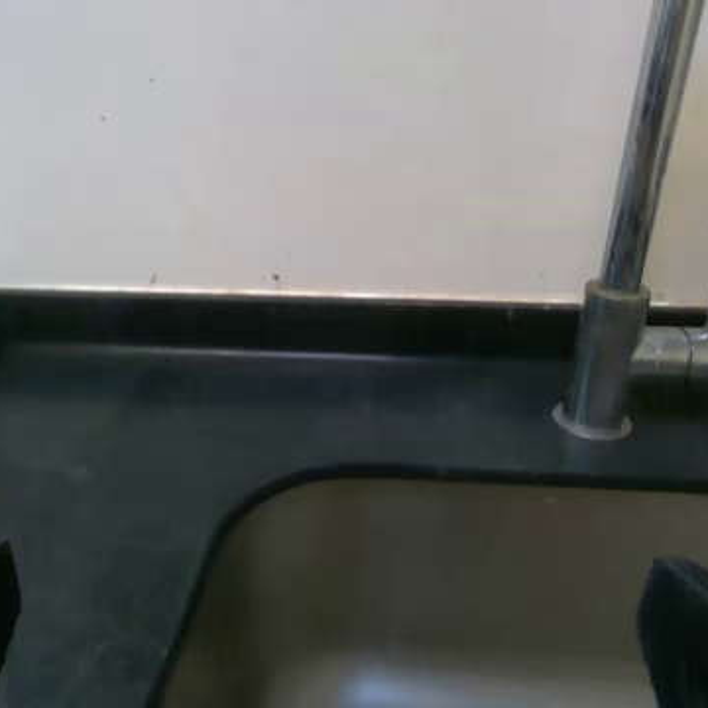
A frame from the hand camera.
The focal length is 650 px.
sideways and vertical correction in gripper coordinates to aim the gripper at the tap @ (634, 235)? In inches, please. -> The gripper should go 6.4 in to the right and 1.3 in down.
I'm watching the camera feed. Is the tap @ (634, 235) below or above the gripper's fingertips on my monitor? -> In the frame, the tap @ (634, 235) is above the gripper's fingertips.
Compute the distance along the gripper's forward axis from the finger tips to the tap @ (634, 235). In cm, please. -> Roughly 28.2 cm ahead of the tips.
